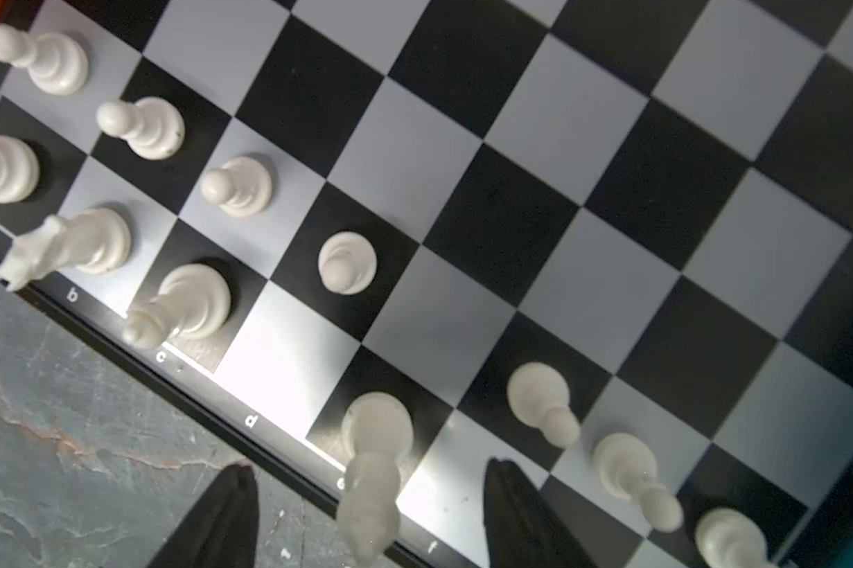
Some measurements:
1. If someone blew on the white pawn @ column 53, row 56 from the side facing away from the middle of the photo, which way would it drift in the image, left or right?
right
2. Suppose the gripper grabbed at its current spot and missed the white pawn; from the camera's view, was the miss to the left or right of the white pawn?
right
